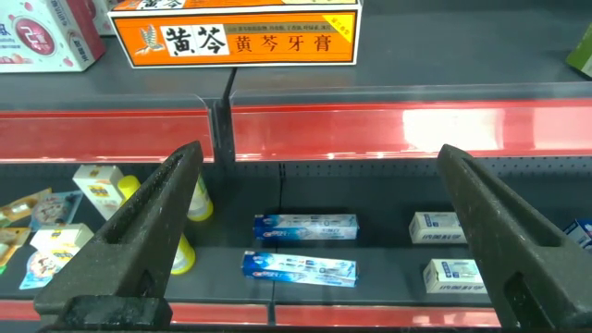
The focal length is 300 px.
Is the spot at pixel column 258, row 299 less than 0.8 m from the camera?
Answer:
yes
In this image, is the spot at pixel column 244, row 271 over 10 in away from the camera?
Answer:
yes
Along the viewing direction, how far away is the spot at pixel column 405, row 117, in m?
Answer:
approx. 0.217 m
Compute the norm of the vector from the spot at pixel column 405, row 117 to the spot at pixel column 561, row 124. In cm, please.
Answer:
approx. 11.6 cm
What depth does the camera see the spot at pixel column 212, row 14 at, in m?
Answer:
approx. 0.221 m
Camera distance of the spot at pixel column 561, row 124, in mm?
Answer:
approx. 219 mm
